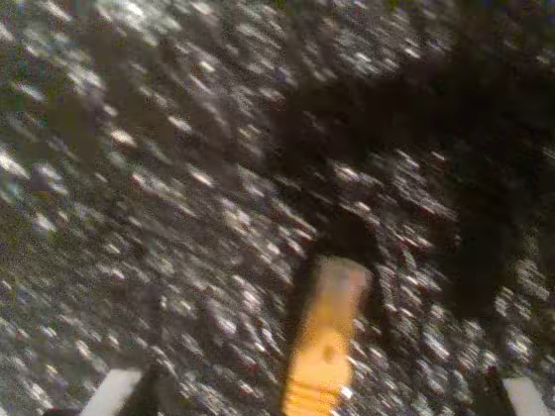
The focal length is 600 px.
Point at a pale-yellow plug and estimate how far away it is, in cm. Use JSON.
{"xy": [320, 370], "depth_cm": 13.7}
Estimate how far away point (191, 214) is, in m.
0.138
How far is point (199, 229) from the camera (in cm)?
14.0
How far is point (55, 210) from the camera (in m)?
0.137
